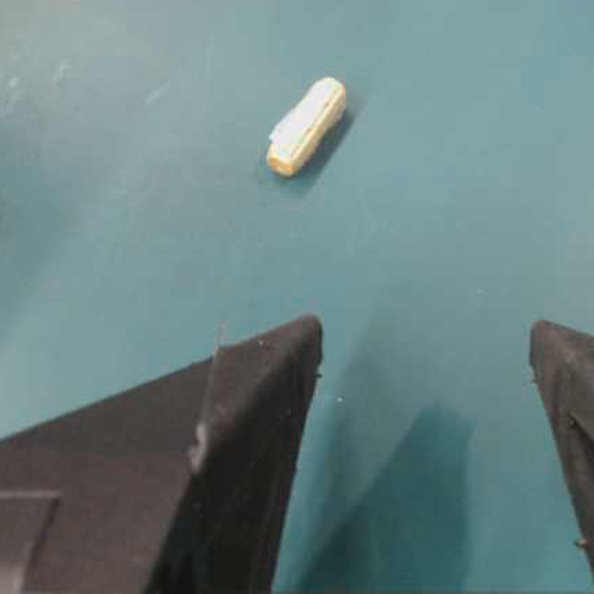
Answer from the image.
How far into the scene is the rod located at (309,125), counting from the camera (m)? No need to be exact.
0.19 m

